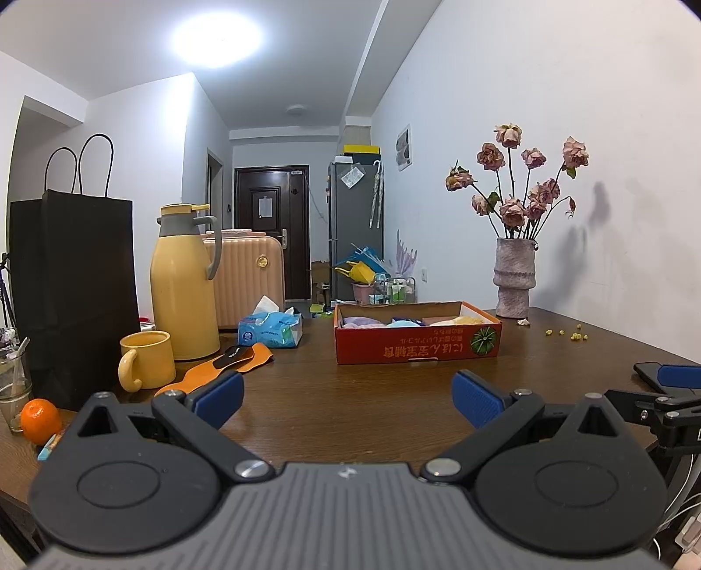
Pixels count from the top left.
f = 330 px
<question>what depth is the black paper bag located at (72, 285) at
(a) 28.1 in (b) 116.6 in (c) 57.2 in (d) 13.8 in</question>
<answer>d</answer>
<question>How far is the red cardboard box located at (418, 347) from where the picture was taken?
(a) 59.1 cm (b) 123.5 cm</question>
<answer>a</answer>
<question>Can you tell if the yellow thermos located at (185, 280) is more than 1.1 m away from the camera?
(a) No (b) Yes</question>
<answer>a</answer>
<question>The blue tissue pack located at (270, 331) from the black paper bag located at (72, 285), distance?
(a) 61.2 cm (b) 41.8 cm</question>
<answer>b</answer>
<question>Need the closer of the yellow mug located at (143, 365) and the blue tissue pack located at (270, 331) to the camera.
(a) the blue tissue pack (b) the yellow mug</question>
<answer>b</answer>
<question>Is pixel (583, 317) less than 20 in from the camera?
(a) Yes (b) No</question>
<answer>b</answer>
